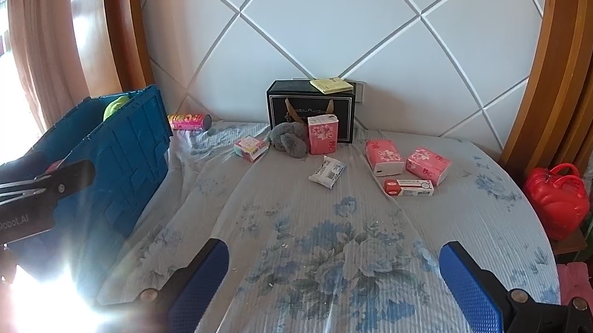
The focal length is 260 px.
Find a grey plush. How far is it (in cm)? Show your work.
Position in the image: (289, 137)
Opposite edges: (287, 122), (287, 153)
Span in pixels = 153 − 122 = 31 px
Physical span ≈ 9.9 cm
Distance = focal length × physical span ÷ span in pixels = 260 × 9.9 ÷ 31 = 83.0 cm
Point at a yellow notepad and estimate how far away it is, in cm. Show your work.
Position in the image: (330, 85)
Opposite edges: (314, 87), (349, 83)
Span in pixels = √((349 − 314)² + (87 − 83)²) = 35 px
Physical span ≈ 11.2 cm
Distance = focal length × physical span ÷ span in pixels = 260 × 11.2 ÷ 35 = 83.2 cm
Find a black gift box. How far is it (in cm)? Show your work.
Position in the image: (307, 102)
Opposite edges: (267, 99), (353, 117)
Span in pixels = √((353 − 267)² + (117 − 99)²) = 88 px
Physical span ≈ 28.2 cm
Distance = focal length × physical span ÷ span in pixels = 260 × 28.2 ÷ 88 = 83.3 cm
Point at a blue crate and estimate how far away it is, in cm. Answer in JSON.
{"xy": [125, 147], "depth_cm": 45.5}
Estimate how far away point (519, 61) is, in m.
0.678
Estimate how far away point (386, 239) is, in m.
0.564
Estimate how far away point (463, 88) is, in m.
0.796
